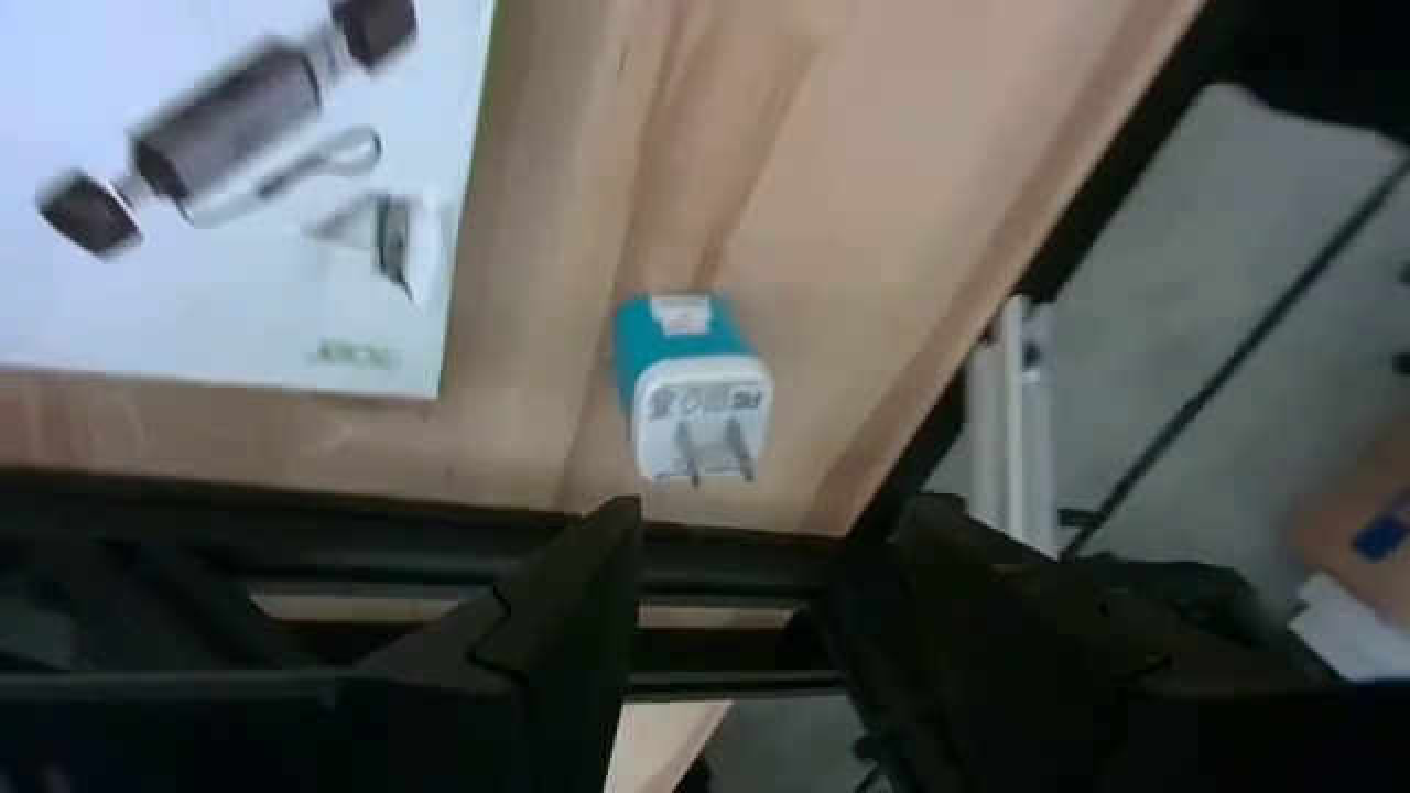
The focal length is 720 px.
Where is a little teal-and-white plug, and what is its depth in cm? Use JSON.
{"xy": [695, 413], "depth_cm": 16.9}
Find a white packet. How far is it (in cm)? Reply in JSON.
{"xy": [243, 199], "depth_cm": 13.5}
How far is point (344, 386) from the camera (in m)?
0.165
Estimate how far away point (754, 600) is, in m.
0.254
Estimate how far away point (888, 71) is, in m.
0.170
